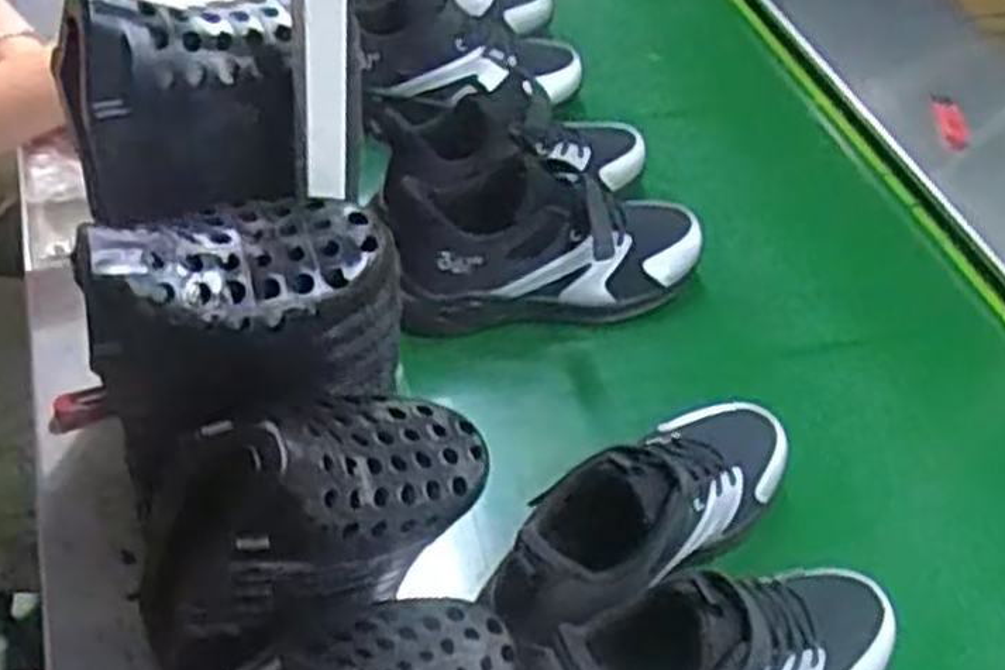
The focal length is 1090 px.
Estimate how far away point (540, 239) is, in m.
0.820
